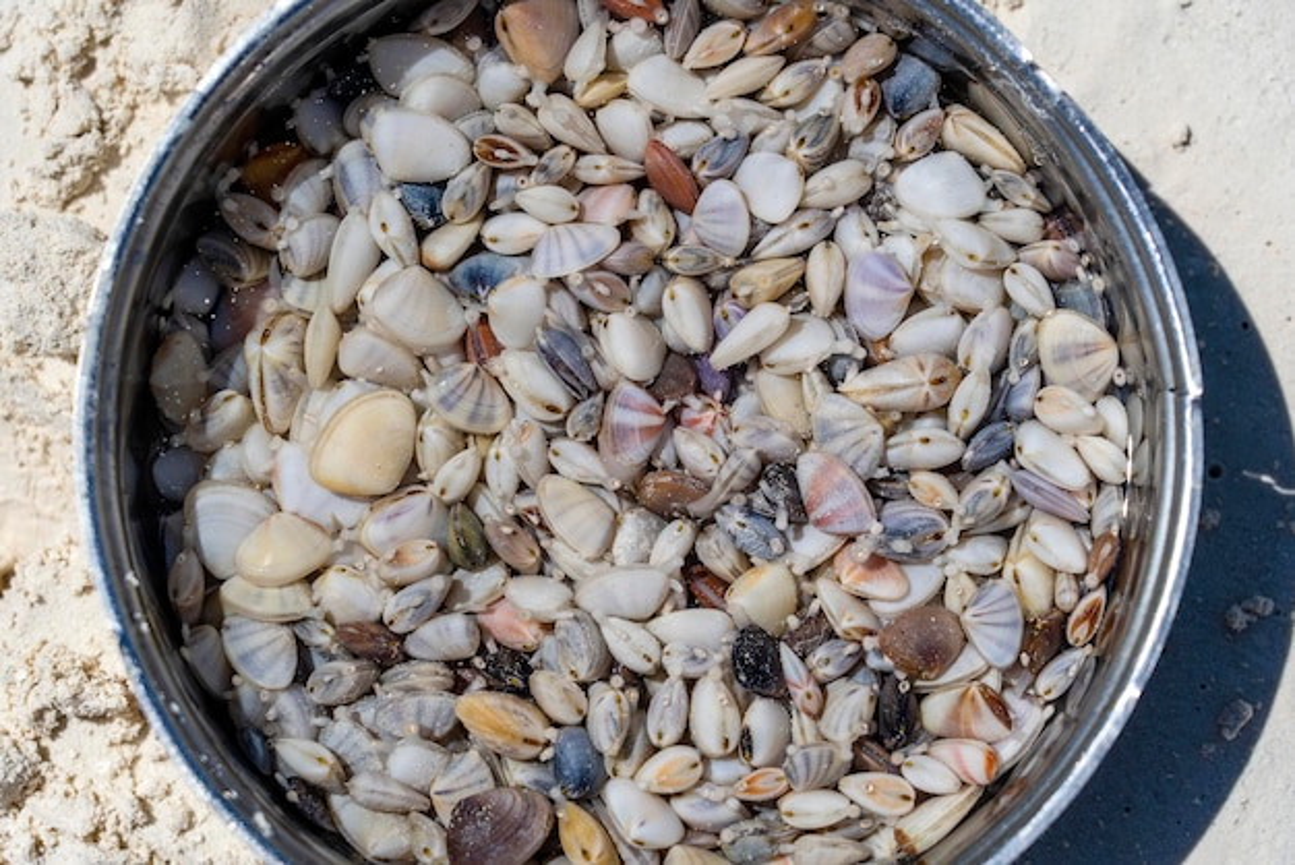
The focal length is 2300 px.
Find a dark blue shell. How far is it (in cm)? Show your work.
Position in the image: (485, 274)
Opposite edges: (449, 286), (528, 257)
Apparent size = √((528 - 449)² + (286 - 257)²) = 84 px
Actual size ≈ 1.6 cm
Depth = focal length × actual size / apparent size = 2300 × 1.6 / 84 = 43.8 cm
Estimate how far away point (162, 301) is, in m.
0.42
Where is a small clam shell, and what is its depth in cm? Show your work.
Position in the image: (905, 383)
Opposite edges: (840, 392), (960, 377)
Apparent size = √((960 - 840)² + (392 - 377)²) = 121 px
Actual size ≈ 2.2 cm
Depth = focal length × actual size / apparent size = 2300 × 2.2 / 121 = 41.8 cm
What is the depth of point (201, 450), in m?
0.43
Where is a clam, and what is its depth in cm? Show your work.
Position in the image: (365, 445)
Opposite edges: (325, 487), (408, 398)
Apparent size = √((408 - 325)² + (487 - 398)²) = 122 px
Actual size ≈ 2.2 cm
Depth = focal length × actual size / apparent size = 2300 × 2.2 / 122 = 41.5 cm
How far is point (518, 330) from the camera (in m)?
0.42
